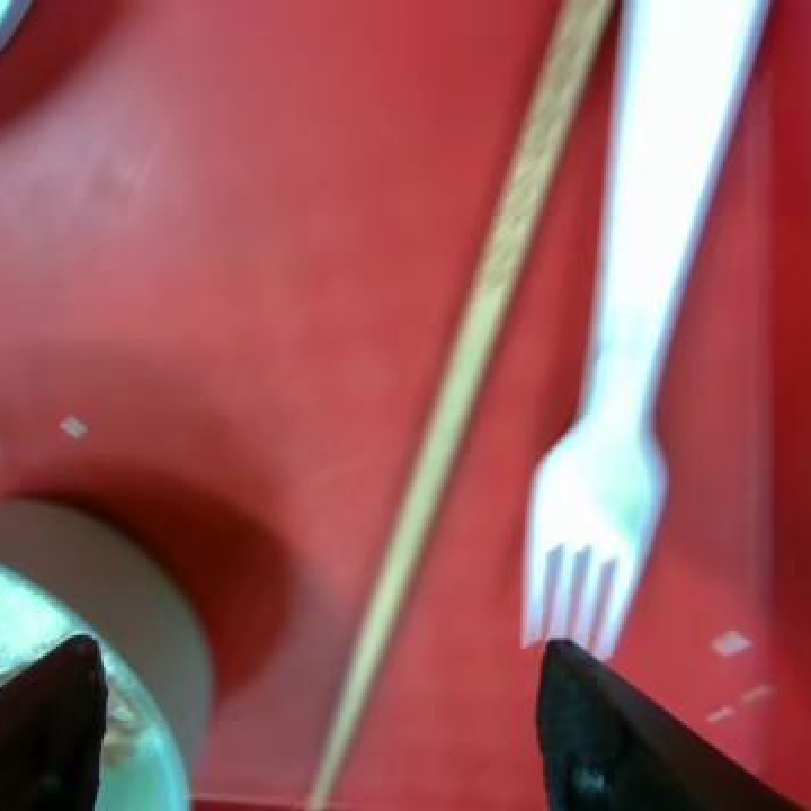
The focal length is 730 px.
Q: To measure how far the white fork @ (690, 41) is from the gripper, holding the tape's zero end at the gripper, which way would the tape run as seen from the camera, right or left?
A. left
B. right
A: B
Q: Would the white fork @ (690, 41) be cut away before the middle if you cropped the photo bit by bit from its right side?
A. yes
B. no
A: A
